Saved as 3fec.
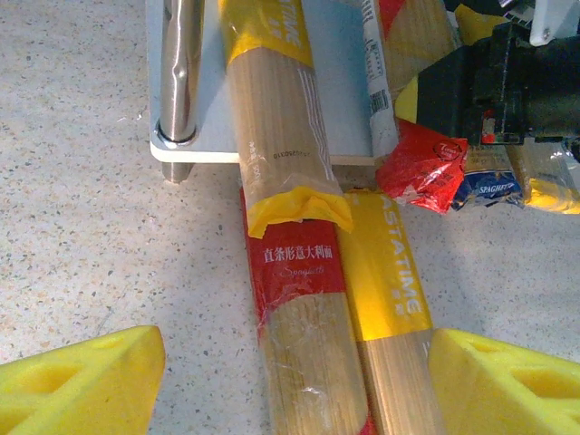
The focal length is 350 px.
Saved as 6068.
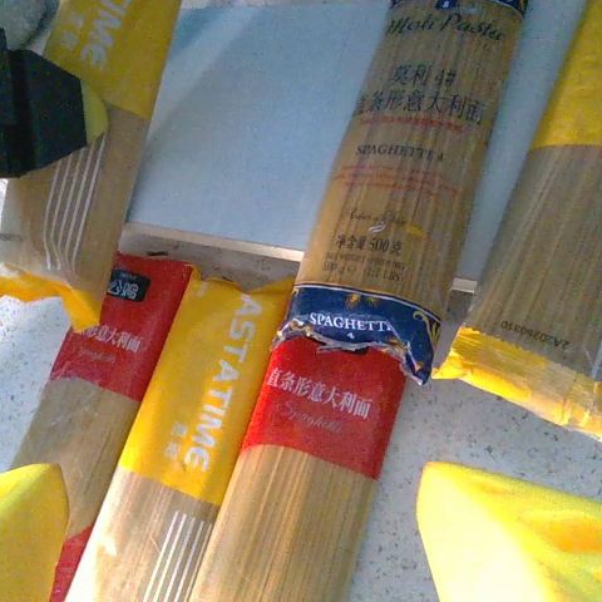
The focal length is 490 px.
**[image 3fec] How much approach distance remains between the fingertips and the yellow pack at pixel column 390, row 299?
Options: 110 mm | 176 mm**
176 mm

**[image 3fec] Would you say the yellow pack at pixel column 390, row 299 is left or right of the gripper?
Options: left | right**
right

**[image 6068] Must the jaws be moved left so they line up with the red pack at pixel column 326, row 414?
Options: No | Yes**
No

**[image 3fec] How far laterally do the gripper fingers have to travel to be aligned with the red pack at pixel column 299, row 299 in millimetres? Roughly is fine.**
Right 3 mm

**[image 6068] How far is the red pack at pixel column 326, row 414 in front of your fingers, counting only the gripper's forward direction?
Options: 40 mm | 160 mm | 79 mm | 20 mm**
160 mm

